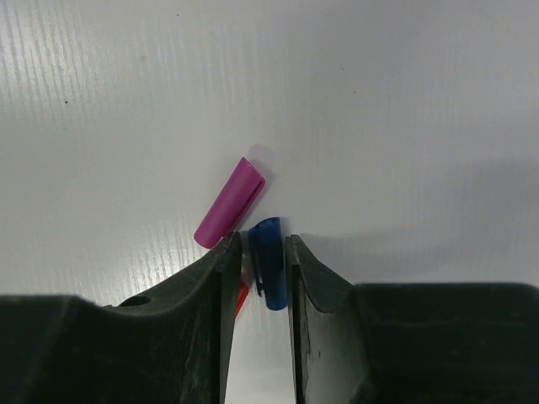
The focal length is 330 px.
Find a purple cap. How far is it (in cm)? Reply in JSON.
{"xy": [246, 183], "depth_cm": 13.8}
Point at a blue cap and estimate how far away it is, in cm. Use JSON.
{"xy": [264, 236], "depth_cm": 14.4}
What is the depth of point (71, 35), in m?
0.132
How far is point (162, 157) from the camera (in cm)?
14.3
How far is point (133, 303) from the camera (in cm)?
7.2
